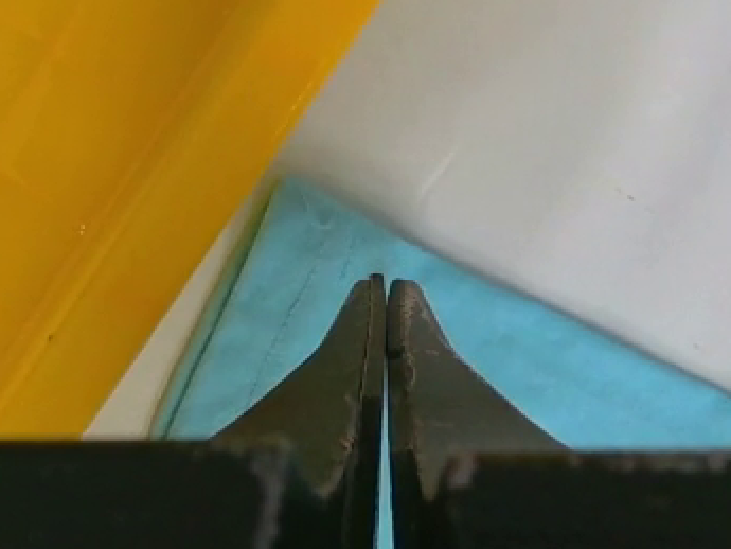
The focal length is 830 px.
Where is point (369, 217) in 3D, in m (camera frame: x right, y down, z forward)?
(0.000, -0.013, 0.182)

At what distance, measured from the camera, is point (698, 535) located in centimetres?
3.2

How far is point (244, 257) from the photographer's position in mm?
185

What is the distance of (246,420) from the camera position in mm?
87

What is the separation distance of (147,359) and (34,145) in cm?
5.3

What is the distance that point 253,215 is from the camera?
0.598ft

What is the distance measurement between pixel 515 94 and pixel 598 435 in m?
0.085

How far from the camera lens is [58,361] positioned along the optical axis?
135 millimetres

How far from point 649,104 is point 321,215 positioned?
0.252ft

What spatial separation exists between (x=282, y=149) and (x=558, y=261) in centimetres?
6.7

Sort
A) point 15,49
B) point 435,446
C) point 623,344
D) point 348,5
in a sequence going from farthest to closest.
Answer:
point 623,344 → point 15,49 → point 348,5 → point 435,446

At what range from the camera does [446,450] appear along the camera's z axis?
7.7 cm

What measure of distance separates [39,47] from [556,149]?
112 millimetres

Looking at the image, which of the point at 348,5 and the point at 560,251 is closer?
the point at 348,5

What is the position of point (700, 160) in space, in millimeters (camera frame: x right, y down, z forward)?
(75, -26, 182)

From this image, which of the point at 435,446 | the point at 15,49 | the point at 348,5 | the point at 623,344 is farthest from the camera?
the point at 623,344

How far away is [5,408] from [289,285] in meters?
0.066

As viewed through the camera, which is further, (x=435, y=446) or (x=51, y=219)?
(x=51, y=219)

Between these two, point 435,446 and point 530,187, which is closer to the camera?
point 435,446

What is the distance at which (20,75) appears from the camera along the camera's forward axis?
0.553 feet

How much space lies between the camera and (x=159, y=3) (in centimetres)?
16.7

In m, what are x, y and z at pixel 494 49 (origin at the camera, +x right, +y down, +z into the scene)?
(0.027, -0.049, 0.173)

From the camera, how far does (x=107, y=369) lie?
136mm
